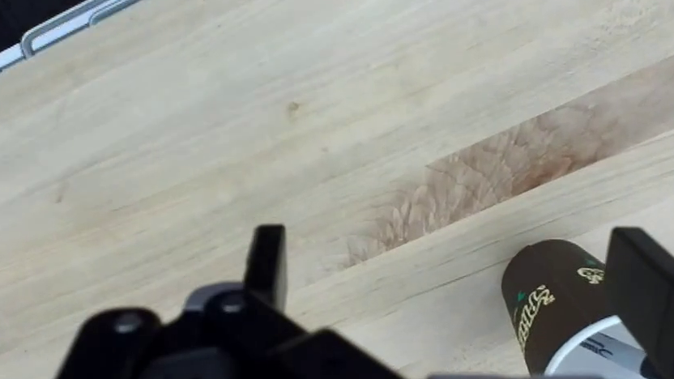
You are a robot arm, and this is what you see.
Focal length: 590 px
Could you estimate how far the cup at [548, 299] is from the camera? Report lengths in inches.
about 12.3 inches

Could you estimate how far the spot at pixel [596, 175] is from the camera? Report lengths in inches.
about 14.2 inches

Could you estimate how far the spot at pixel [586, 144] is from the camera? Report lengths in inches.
about 13.9 inches

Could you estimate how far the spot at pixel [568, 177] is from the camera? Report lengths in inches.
about 14.2 inches

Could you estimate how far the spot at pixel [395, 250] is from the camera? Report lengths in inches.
about 14.7 inches

